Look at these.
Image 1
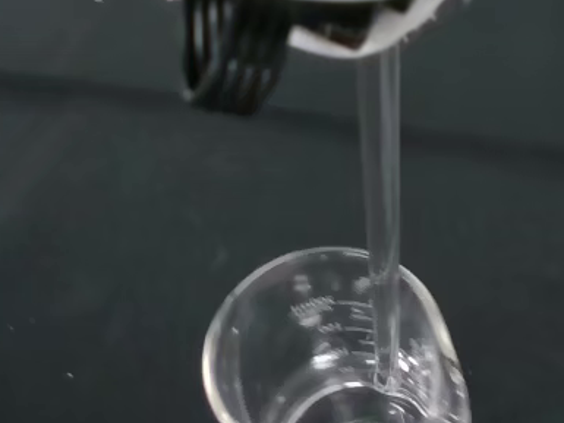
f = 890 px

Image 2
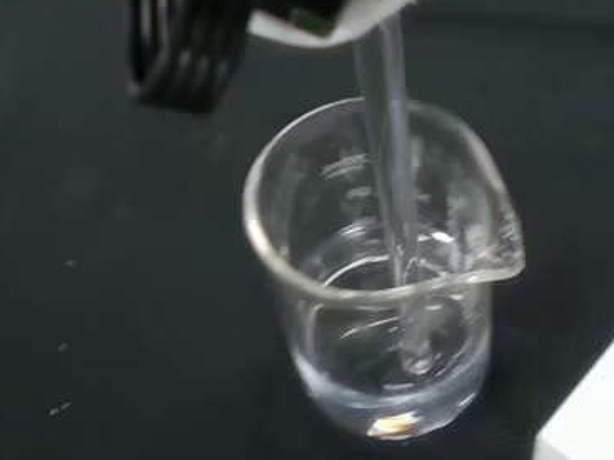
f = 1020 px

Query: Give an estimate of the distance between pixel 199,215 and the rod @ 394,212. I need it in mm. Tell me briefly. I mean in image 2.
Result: The direct distance between pixel 199,215 and the rod @ 394,212 works out to 96 mm.
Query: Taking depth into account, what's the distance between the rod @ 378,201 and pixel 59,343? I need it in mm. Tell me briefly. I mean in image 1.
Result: The distance separating the rod @ 378,201 and pixel 59,343 is roughly 149 mm.
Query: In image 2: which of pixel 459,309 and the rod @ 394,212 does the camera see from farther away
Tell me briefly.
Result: Ranking pixel 459,309 and the rod @ 394,212 by depth, the farther comes out as the rod @ 394,212.
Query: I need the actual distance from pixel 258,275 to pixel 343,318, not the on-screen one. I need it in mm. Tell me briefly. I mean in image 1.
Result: A straight line from pixel 258,275 to pixel 343,318 would be 40 mm long.
